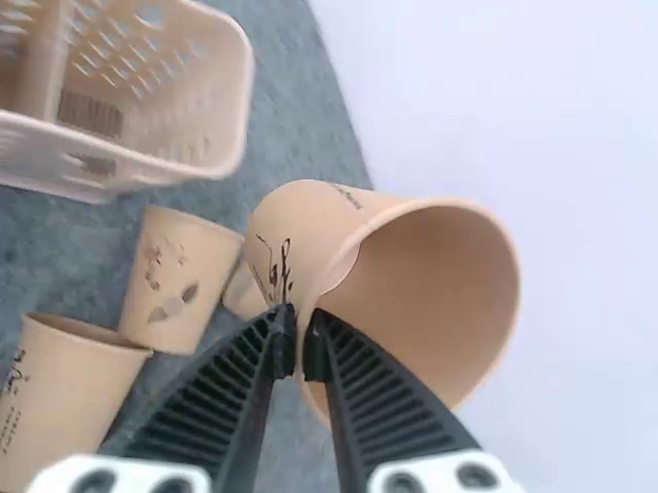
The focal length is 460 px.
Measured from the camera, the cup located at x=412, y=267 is 19.7 cm away.
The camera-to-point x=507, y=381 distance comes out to 52.5 cm.
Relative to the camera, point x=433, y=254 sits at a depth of 18.5 cm.
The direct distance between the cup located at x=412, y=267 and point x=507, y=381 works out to 39.1 cm.
